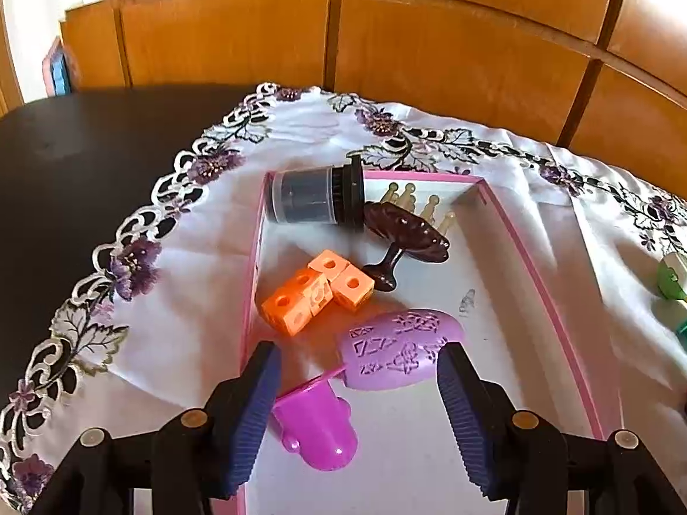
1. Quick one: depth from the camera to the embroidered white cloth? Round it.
Roughly 20 cm
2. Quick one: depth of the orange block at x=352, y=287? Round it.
Roughly 22 cm
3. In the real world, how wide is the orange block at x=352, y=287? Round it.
Roughly 2 cm
